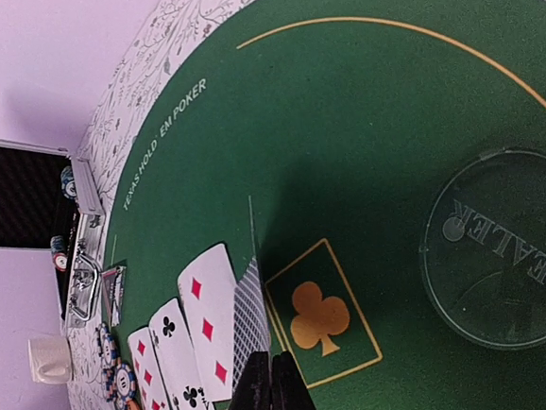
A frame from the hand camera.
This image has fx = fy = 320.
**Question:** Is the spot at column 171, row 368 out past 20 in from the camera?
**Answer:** No.

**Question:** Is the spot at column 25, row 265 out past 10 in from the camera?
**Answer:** Yes.

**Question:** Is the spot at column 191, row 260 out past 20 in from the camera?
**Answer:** No.

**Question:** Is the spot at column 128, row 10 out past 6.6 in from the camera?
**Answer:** Yes.

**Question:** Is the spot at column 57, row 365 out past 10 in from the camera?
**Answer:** Yes.

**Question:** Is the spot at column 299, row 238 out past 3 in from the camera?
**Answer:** Yes.

